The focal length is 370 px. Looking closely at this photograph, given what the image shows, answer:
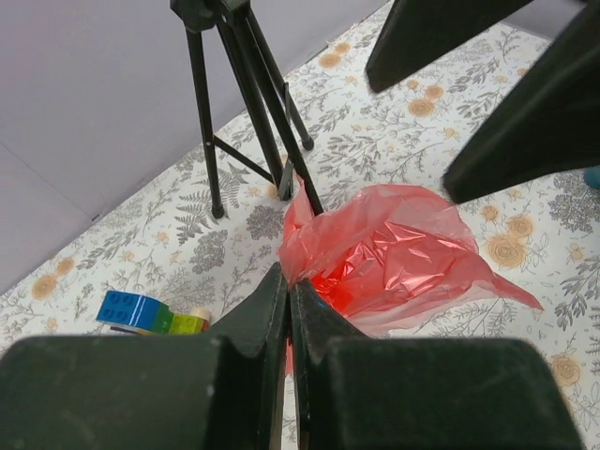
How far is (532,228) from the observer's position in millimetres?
461

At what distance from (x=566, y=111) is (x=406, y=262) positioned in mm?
87

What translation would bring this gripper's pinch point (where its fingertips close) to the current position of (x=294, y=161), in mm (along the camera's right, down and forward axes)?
(4, -87, 233)

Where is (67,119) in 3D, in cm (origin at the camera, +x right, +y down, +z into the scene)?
(-29.8, -14.4, 48.1)

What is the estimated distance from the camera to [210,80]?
1.953 ft

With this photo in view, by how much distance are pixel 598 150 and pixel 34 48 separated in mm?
524

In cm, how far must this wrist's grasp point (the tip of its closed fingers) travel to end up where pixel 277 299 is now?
4.7

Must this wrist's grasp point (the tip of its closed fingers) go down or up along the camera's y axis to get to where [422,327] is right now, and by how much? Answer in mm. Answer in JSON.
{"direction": "down", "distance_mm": 98}

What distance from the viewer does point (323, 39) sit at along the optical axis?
0.708 meters

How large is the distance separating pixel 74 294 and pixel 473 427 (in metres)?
0.613

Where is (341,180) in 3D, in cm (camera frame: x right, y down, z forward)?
(7.3, -7.1, 54.7)

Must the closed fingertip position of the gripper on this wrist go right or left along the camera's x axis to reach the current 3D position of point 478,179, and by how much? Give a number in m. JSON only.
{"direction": "right", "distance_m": 0.056}

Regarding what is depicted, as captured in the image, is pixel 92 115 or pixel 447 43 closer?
pixel 447 43

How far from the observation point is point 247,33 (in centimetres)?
29.2

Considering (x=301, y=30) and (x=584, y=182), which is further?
(x=301, y=30)

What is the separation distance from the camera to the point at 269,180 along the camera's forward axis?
0.519 metres

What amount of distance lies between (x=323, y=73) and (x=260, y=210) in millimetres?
298

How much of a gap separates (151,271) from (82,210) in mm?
161

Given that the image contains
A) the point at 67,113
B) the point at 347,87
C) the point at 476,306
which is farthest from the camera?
the point at 347,87

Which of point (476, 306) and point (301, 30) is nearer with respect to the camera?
point (476, 306)

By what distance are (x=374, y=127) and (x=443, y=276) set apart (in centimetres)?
46.3

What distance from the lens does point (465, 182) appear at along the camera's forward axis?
0.358 feet

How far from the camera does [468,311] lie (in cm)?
42.8

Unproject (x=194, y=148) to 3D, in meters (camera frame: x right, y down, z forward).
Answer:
(-0.169, -0.137, 0.632)

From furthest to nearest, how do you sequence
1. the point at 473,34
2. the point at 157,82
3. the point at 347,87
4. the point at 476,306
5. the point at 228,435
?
the point at 347,87 > the point at 157,82 > the point at 476,306 > the point at 473,34 > the point at 228,435

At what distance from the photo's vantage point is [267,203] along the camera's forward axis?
21.70 inches

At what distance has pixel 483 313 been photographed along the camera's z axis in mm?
424
